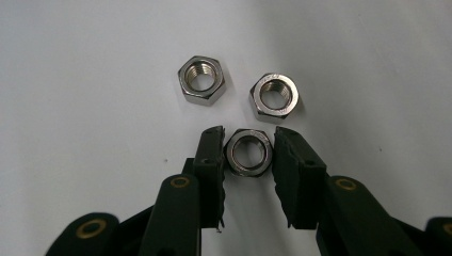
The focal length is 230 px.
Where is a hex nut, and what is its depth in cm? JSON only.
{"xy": [245, 136], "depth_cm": 9.2}
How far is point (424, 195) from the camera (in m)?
0.11
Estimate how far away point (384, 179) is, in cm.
10.8
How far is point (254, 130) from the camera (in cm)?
9.2
